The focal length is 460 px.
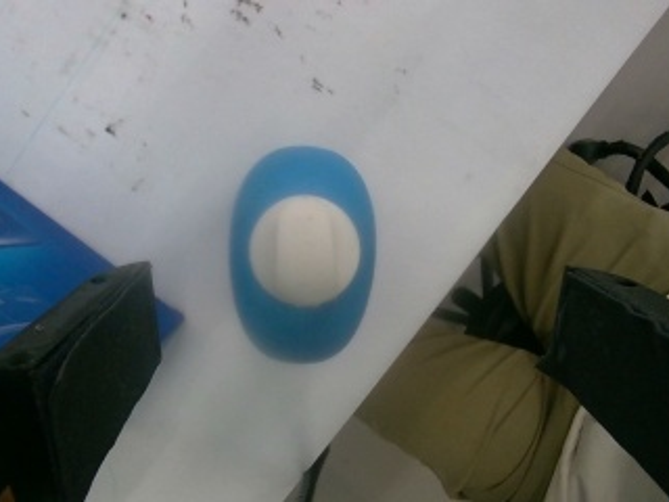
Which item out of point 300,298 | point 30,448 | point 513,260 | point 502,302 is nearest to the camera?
point 30,448

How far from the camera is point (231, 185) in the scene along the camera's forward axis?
0.313m

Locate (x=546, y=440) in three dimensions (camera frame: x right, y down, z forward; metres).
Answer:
(0.212, 0.190, 0.465)

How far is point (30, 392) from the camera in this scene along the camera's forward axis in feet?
0.189

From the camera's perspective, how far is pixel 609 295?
0.274ft

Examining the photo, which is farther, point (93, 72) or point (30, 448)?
point (93, 72)

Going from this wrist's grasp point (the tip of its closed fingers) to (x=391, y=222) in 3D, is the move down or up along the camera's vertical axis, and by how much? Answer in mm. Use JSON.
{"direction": "up", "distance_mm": 28}

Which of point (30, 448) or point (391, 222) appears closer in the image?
point (30, 448)

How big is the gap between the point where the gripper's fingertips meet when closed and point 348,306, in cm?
4.4

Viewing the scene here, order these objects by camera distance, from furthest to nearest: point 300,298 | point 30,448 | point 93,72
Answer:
point 93,72 → point 300,298 → point 30,448

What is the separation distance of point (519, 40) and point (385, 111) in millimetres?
106

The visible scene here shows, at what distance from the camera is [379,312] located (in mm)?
332

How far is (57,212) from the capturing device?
0.303 m

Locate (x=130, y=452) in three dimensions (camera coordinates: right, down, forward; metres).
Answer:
(-0.150, 0.148, 0.323)

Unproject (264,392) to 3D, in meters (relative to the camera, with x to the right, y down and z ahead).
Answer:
(-0.052, 0.103, 0.329)

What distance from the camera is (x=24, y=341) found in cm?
6.4

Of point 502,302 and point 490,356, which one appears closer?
point 490,356

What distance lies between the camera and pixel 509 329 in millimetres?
591

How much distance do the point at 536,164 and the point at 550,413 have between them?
280 millimetres

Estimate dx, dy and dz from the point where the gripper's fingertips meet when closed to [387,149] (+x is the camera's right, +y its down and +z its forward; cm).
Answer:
(3.4, -7.9, 20.8)

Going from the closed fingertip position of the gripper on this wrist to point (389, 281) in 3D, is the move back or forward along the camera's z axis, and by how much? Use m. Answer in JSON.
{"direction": "forward", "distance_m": 0.217}

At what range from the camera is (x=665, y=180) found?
36.23 inches

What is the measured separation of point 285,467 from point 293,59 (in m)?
0.294

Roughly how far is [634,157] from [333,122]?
2.797 ft

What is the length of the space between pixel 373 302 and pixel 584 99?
208 millimetres

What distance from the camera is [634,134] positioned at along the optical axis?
3.340 ft

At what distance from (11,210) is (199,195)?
0.116m
